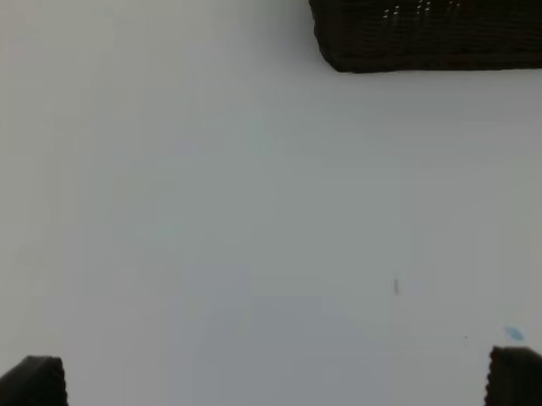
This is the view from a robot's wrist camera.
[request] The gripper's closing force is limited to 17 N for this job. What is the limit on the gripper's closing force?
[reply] 17 N
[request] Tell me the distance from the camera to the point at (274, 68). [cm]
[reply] 53.8 cm
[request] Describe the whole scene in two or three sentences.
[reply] A mostly bare white surface fills the view, with a dark woven basket partly visible at the top right. Two dark gripper fingertips show at the bottom left and bottom right corners. A small grey mark and a small blue smudge are on the surface towards the right.
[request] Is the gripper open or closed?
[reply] The gripper is open, with its two dark fingers far apart.
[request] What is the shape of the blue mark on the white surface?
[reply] A small, rough oval
